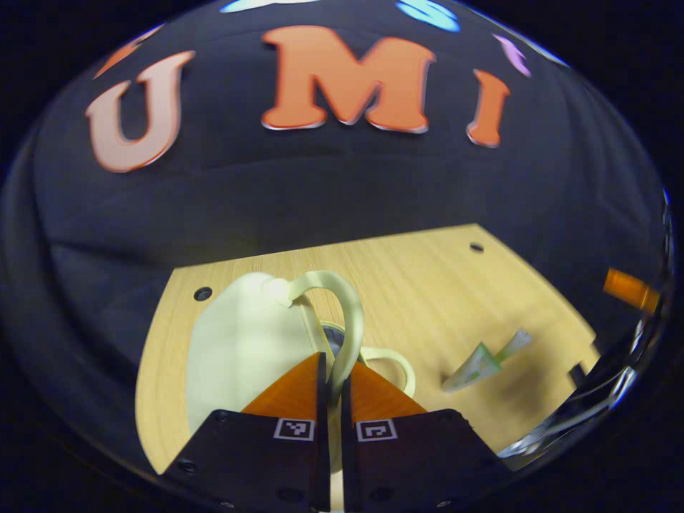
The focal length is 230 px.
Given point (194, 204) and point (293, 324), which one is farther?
point (194, 204)

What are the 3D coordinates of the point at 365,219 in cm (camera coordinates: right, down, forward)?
(7.0, -12.4, 65.7)

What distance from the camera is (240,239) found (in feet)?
1.951

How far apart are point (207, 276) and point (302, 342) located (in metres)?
0.632

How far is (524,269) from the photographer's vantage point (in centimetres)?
62.3

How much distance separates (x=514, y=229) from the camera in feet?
2.987

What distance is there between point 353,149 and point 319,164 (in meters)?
0.090

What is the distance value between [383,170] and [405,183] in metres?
0.087

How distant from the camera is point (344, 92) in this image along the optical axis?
362mm

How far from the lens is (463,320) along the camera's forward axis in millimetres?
489

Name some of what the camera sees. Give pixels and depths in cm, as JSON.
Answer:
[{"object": "tabletop", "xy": [432, 293], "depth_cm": 57.3}, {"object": "cream suitcase", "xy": [246, 343], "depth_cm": 14.0}]

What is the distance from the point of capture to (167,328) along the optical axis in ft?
1.488

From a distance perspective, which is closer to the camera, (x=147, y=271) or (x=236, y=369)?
(x=236, y=369)

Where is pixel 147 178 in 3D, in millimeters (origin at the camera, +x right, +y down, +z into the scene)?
(-474, -224, 376)

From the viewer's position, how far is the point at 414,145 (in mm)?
503

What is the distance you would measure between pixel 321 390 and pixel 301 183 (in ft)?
1.727

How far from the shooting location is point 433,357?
0.413 metres

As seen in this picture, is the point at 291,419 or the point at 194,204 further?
the point at 194,204
